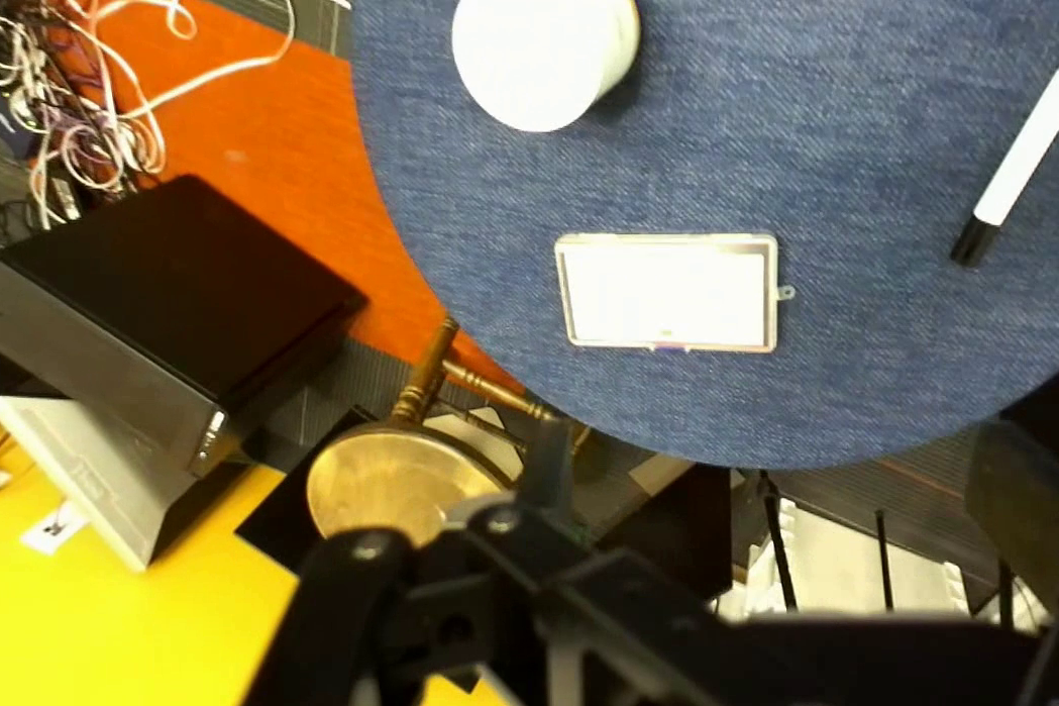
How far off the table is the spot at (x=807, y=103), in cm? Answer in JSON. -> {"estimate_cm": 0.0}
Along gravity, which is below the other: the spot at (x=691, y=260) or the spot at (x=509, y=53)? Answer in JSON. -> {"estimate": "spot at (x=691, y=260)"}
